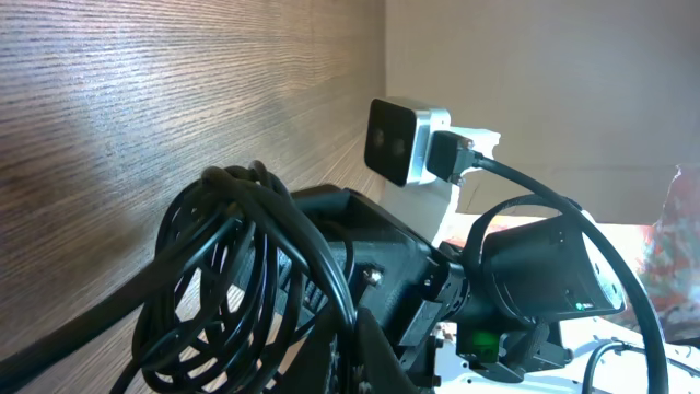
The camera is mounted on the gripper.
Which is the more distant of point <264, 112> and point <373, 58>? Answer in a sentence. Of point <264, 112> and point <373, 58>, the one with the larger depth is point <373, 58>.
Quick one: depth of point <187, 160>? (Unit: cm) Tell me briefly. The scene depth at point <187, 160> is 22cm.
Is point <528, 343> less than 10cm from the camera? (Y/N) N.
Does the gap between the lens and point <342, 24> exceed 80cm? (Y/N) N.
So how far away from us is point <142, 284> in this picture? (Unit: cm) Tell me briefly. The z-distance from the camera to point <142, 284> is 9cm.
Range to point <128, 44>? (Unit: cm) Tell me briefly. Point <128, 44> sits 17cm from the camera.
